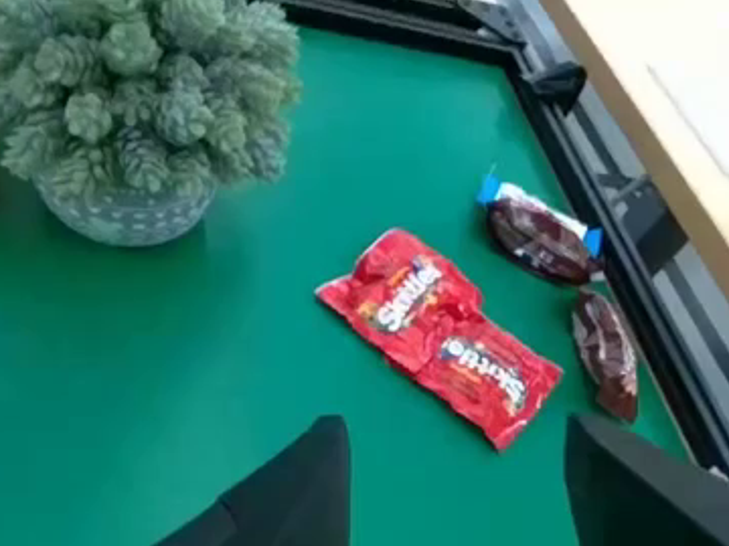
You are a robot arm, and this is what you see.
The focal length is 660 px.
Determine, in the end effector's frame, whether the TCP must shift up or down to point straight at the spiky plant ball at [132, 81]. up
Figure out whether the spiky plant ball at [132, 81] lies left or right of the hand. left
